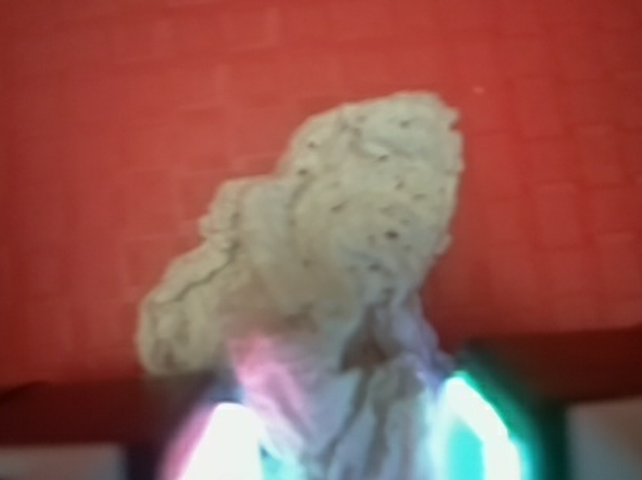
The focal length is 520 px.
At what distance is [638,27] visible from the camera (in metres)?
0.077

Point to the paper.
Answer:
(343, 224)

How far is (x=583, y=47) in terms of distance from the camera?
0.077 m

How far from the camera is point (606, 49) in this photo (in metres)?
0.077

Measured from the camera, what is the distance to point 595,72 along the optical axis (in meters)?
0.076

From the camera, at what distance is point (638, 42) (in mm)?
77
